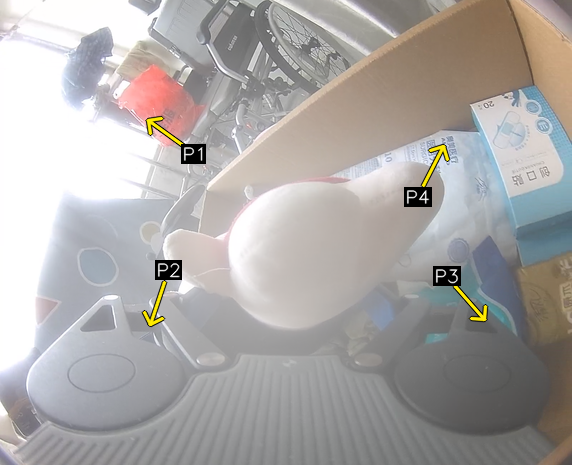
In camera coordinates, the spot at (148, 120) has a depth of 88.6 cm.
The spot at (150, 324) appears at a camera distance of 7.5 cm.
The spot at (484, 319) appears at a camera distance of 6.6 cm.
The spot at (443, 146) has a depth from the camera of 20.1 cm.
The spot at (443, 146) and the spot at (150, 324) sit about 24.2 cm from each other.
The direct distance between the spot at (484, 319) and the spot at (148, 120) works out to 109.8 cm.
